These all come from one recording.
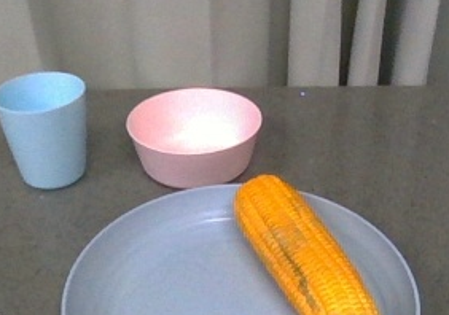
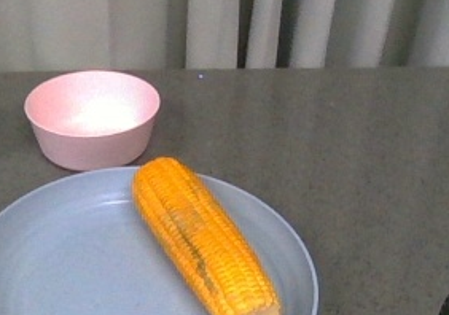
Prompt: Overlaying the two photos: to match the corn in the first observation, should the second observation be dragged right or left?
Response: Right.

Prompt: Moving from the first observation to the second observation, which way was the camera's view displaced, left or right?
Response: Right.

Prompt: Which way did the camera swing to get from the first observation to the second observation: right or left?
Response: Right.

